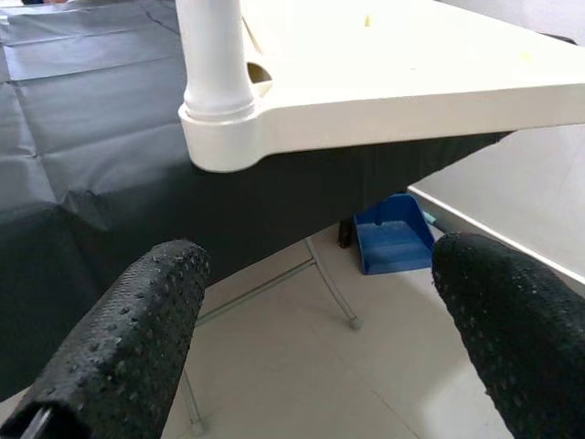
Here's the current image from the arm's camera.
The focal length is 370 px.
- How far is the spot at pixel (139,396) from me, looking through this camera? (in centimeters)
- 6.2 cm
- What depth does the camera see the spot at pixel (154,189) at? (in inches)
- 11.0 in
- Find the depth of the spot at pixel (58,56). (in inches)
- 20.7 in
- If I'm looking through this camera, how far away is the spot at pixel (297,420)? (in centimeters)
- 79.7 cm
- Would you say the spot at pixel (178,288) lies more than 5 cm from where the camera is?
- Yes
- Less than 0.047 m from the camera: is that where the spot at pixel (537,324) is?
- No
